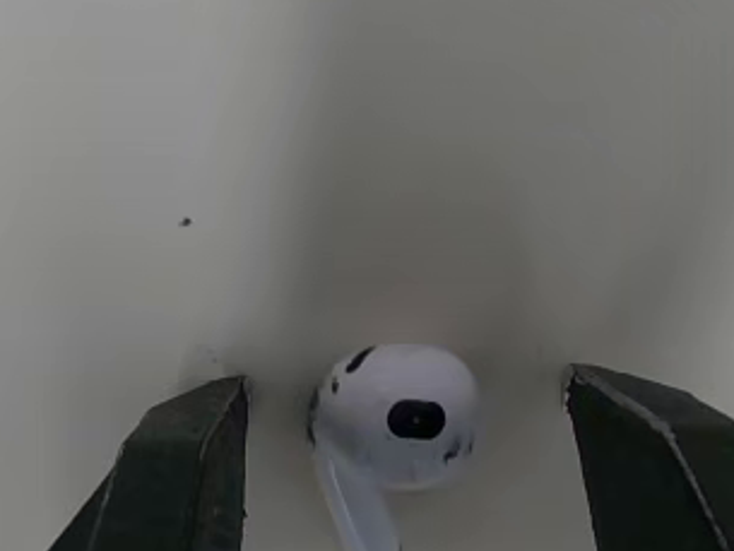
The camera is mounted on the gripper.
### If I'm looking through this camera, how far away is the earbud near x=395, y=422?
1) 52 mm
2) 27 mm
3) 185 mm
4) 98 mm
4

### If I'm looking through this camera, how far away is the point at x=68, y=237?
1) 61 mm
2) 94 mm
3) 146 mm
2

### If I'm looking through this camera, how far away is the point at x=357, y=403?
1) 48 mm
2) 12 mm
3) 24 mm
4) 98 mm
4

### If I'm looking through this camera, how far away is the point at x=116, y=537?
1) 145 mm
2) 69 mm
2

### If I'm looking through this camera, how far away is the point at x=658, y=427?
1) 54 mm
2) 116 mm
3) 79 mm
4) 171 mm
3

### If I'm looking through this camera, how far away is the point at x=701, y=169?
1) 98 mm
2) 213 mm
1

